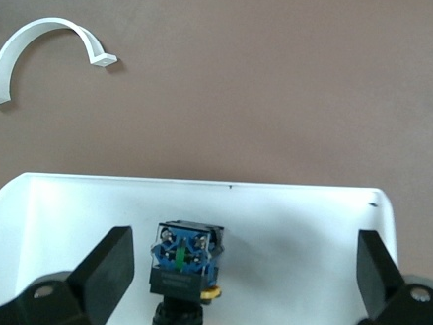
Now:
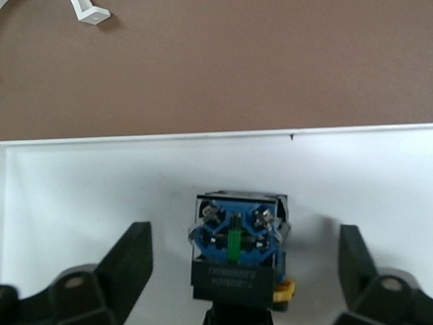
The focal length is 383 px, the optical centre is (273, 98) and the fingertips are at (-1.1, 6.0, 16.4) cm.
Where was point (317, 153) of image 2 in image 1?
[247, 200]
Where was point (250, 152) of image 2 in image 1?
[201, 195]
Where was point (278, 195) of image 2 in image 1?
[216, 226]
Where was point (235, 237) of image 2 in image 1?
[181, 253]
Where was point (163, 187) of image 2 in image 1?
[139, 214]
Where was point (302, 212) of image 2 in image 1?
[233, 240]
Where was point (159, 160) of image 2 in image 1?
[138, 195]
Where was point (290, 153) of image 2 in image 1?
[229, 198]
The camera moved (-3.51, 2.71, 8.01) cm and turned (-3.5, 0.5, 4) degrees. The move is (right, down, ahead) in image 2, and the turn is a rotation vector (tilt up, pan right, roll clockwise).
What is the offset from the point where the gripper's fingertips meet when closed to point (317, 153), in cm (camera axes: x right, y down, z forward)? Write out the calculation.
Match in image 1: (247, 200)
Lens distortion: small
Corrected for the turn = (247, 200) rotated by (3.5, -0.5, -4) degrees = (250, 177)
Parallax in x = 250 − 317 = -67 px
Pixels from centre = 250 − 273 = -23 px
Depth = (focal length × move right − pixels from centre × move ahead) ÷ parallax = (383 × (-3.51) − (-23) × 8.01) ÷ (-67) = (-1344.33 − (-184.23)) ÷ (-67) = -1160.1 ÷ (-67) = 17.3 cm
Right of the camera = (x − centre x) × depth ÷ focal length = (317 − 273) × 17.3 ÷ 383 = 2.0 cm
Down from the camera = (y − centre y) × depth ÷ focal length = (153 − 98) × 17.3 ÷ 383 = 2.5 cm
From the fingertips = (right, down, depth) − fingertips = (2.0, 2.5, 17.3) − (-1.1, 6.0, 16.4) = (3.1, -3.5, 0.9) cm
Between the fingers? no
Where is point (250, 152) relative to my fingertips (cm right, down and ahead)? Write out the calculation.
Match in image 1: (201, 195)
Lens distortion: small
Corrected for the turn = (201, 195) rotated by (3.5, -0.5, -4) degrees = (205, 175)
Parallax in x = 205 − 250 = -45 px
Pixels from centre = 205 − 273 = -68 px
Depth = (focal length × move right − pixels from centre × move ahead) ÷ parallax = (383 × (-3.51) − (-68) × 8.01) ÷ (-45) = (-1344.33 − (-544.68)) ÷ (-45) = -799.65 ÷ (-45) = 17.8 cm
Right of the camera = (x − centre x) × depth ÷ focal length = (250 − 273) × 17.8 ÷ 383 = -1.1 cm
Down from the camera = (y − centre y) × depth ÷ focal length = (152 − 98) × 17.8 ÷ 383 = 2.5 cm
From the fingertips = (right, down, depth) − fingertips = (-1.1, 2.5, 17.8) − (-1.1, 6.0, 16.4) = (0.0, -3.5, 1.4) cm
Between the fingers? no
